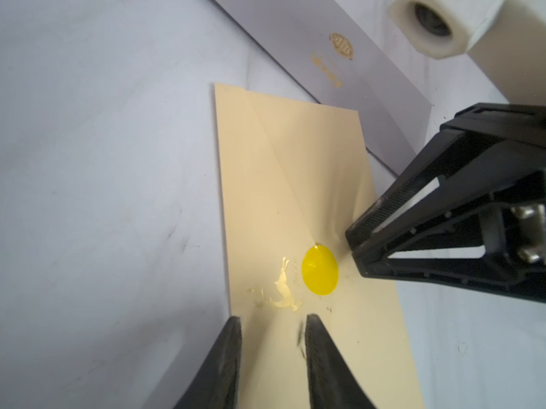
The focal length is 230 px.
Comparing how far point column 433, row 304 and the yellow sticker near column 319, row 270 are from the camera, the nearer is the yellow sticker near column 319, row 270.
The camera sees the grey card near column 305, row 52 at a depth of 0.17 m.
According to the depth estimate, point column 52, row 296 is 0.08 m from the camera.
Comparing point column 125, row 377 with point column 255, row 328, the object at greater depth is point column 255, row 328.
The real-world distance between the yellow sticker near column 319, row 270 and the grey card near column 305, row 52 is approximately 0.15 m.
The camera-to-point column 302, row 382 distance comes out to 0.11 m.
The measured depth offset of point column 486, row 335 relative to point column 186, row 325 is 0.08 m.
